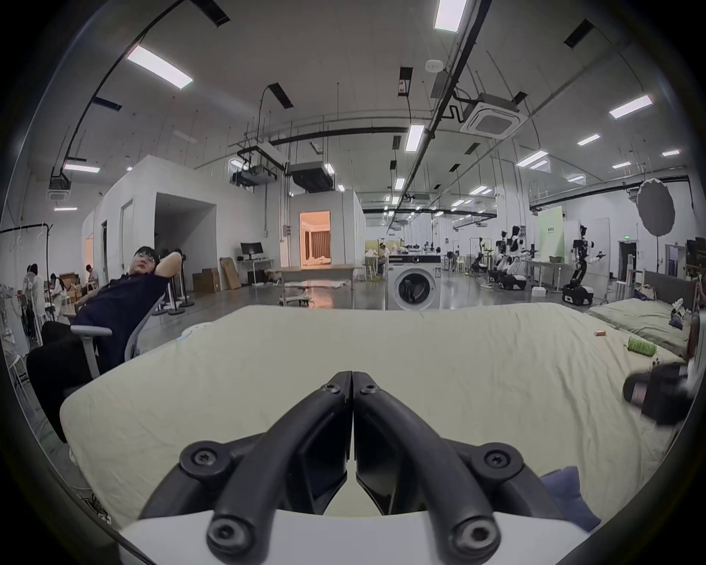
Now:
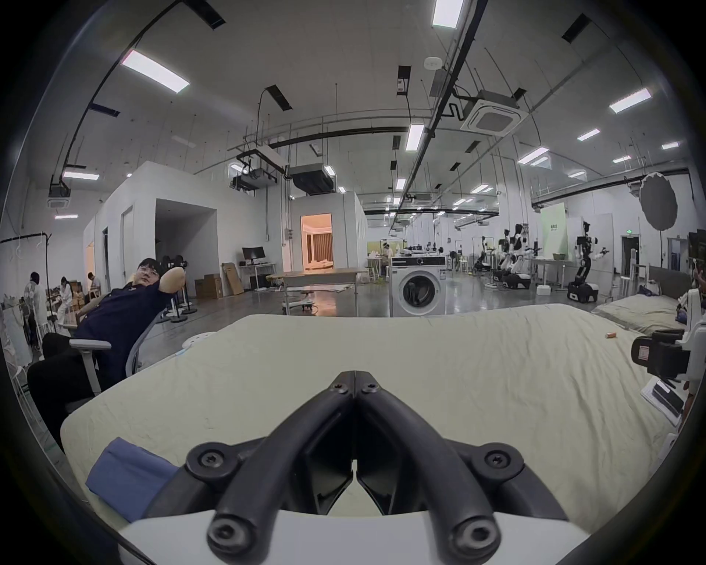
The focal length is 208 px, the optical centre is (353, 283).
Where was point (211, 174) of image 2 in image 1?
[211, 169]
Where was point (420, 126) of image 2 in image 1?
[420, 127]
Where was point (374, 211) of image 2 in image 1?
[372, 210]
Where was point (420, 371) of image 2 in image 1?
[410, 358]
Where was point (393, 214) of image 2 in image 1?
[391, 213]
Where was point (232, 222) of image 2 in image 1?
[231, 218]
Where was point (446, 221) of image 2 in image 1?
[445, 221]
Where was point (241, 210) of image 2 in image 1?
[240, 205]
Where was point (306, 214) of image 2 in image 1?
[305, 211]
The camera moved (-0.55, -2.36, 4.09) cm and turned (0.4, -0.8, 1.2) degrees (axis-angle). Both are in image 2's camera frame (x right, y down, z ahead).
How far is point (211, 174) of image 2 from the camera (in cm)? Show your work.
Match in image 1: (211, 169)
Lens distortion: too large to triangulate
Depth ≈ 650.3 cm
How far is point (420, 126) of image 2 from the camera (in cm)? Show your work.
Match in image 1: (420, 127)
Lens distortion: too large to triangulate
Depth ≈ 316.1 cm
